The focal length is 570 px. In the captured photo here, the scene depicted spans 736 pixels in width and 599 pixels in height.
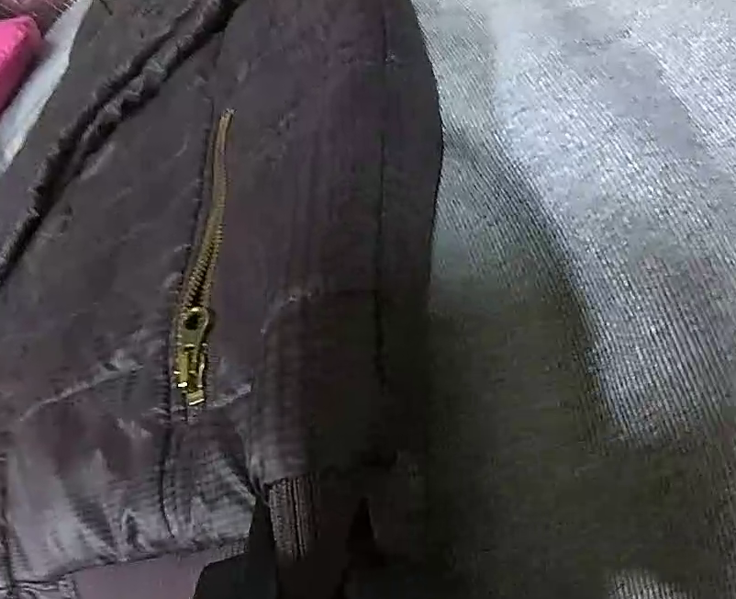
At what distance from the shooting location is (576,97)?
0.15 metres

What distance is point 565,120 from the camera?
15.2 centimetres

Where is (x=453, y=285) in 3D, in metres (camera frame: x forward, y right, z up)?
(0.153, 0.023, 0.004)

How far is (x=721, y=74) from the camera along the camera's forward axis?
0.399 ft

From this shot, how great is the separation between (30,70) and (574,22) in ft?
2.32

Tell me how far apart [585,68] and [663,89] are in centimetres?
2.7

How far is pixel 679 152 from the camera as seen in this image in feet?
0.41

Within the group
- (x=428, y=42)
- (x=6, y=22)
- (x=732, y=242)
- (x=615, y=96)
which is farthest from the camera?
(x=6, y=22)

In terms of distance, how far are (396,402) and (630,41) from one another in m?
0.13

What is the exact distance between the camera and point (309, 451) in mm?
105

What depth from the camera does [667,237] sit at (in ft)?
0.40

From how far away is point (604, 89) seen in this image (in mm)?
146

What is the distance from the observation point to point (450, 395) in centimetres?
14.1

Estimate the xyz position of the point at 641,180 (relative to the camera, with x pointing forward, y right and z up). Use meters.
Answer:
(0.130, 0.070, 0.031)

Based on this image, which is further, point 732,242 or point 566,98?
point 566,98

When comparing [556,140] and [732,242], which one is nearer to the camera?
[732,242]

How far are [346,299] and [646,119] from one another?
9.5cm
